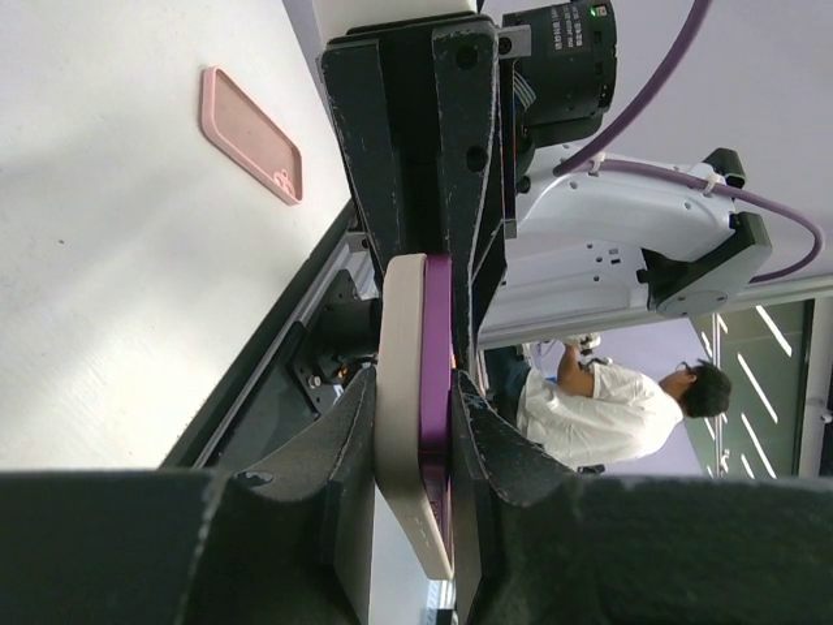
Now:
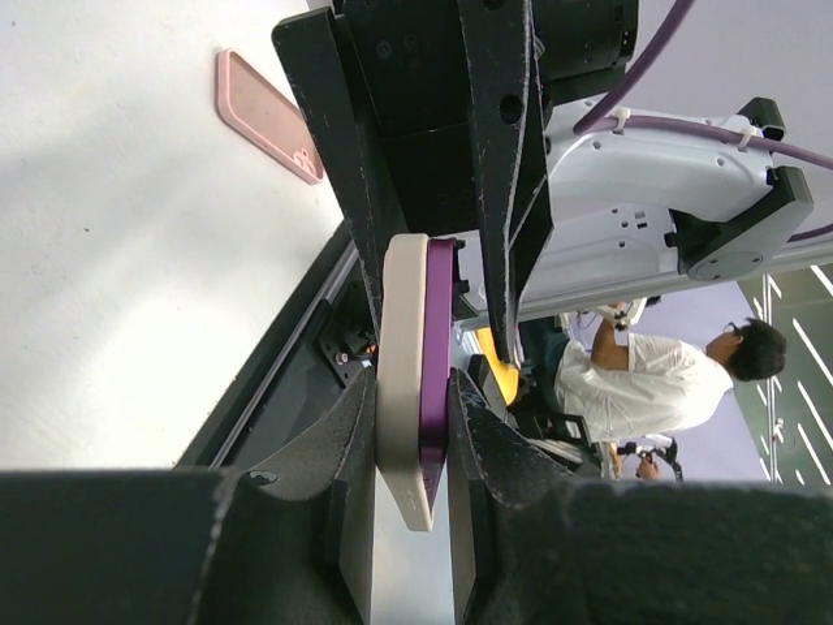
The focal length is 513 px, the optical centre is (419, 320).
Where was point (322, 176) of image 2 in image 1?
[301, 197]
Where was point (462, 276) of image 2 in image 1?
hidden
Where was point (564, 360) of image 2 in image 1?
[527, 388]
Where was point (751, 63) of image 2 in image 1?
[712, 115]
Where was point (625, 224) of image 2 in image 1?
[599, 259]
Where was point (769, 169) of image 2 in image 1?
[732, 214]
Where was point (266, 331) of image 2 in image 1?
[240, 352]
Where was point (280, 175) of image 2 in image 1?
[260, 194]
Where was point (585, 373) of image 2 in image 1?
[550, 401]
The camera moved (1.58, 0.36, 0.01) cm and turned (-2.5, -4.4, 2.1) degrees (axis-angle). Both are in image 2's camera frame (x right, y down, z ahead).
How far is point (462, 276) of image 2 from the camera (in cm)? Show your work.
Same point in image 1: hidden, so can't triangulate
Depth by eye ≈ 50.4 cm
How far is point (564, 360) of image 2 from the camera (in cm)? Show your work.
Same point in image 1: (527, 388)
Lens distortion: small
With the camera's turn undone = (527, 388) rotated by (2.5, 4.4, -2.1) degrees = (570, 362)
Parallax in x = 570 - 564 = 6 px, too small to triangulate
Depth by eye ≈ 201.7 cm
